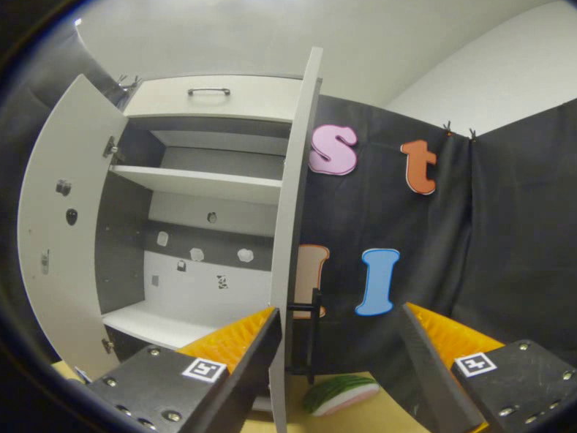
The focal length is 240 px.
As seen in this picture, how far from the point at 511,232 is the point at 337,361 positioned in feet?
3.014

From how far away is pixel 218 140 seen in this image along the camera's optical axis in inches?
26.15

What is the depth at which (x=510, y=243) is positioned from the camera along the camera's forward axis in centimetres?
58.5

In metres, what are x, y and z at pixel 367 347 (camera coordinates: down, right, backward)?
(0.620, 0.293, -0.790)

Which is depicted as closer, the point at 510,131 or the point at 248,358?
the point at 248,358

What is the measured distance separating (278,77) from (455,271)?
1.048 m

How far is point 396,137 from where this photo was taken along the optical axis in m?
0.872

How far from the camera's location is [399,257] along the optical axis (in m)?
0.819

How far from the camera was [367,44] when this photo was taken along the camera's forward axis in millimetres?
1366

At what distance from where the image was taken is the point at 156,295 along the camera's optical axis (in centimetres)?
71.1

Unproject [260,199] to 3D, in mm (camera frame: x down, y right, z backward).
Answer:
(-54, -79, -657)

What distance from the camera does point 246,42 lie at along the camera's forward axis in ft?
4.853

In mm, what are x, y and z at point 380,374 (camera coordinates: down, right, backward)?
(820, 363, -775)

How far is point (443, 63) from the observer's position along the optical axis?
125.3 centimetres

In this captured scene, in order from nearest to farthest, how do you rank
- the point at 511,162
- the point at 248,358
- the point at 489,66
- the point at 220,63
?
the point at 248,358
the point at 511,162
the point at 489,66
the point at 220,63

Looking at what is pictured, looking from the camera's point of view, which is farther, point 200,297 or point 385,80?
point 385,80

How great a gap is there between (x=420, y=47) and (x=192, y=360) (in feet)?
7.369

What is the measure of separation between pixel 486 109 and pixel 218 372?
5.059ft

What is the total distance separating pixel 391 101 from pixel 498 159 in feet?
5.982

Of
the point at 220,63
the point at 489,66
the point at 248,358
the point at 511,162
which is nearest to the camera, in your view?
the point at 248,358

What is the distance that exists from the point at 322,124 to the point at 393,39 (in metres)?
1.403

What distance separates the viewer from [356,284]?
80.8cm

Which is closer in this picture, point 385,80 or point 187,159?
point 187,159
